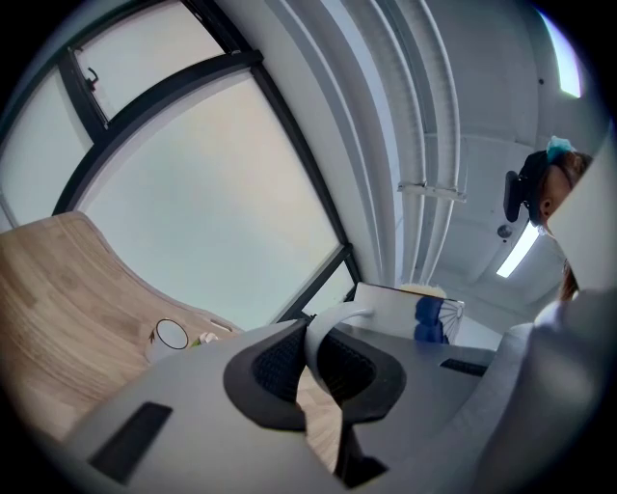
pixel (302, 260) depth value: 123 centimeters
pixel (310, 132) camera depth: 74 centimeters
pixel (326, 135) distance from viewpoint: 69 centimeters
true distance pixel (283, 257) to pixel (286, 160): 68 centimeters
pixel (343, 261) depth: 158 centimeters
